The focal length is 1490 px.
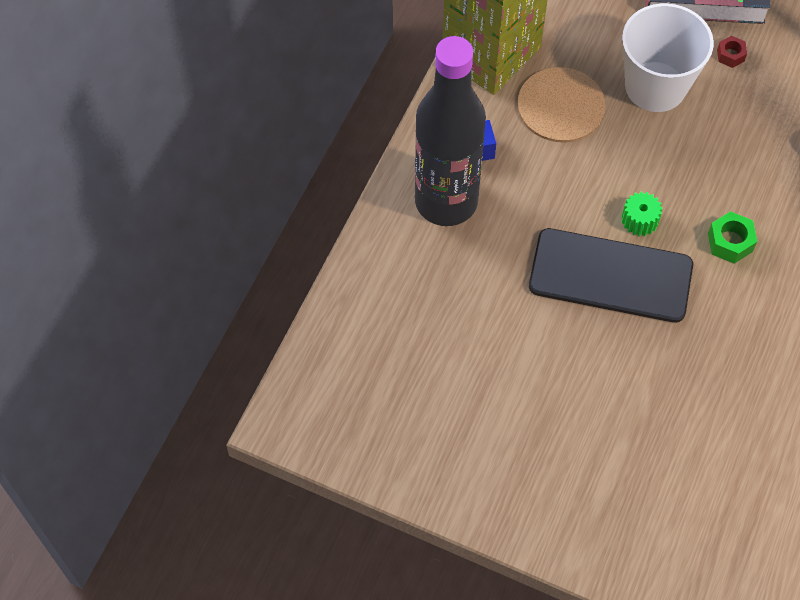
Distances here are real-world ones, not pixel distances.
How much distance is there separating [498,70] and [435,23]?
1.219 meters

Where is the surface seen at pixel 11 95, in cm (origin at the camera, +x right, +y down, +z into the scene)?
(-36.7, -19.3, 140.3)

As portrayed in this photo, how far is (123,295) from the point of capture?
186.8 centimetres

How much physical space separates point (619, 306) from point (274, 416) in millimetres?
325

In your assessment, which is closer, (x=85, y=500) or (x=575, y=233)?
(x=575, y=233)

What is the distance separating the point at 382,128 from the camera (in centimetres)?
251.1

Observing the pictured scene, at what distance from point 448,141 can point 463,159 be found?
0.032 m

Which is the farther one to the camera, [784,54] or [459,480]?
[784,54]

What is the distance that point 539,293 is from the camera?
1.348m

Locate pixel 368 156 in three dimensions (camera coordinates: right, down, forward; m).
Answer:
(-0.053, -0.240, 2.486)

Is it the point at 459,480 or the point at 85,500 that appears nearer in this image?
the point at 459,480

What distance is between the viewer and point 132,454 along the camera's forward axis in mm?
2137

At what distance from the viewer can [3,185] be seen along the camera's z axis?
1.457 meters

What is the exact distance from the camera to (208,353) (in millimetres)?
2296

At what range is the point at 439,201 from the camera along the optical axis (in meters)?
1.349

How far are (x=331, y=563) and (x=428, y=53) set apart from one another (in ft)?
3.026

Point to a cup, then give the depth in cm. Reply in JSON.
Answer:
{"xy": [664, 51], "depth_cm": 145.4}

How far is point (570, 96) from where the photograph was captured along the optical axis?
4.750 feet

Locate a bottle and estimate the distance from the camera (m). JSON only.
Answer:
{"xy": [449, 139], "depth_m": 1.259}
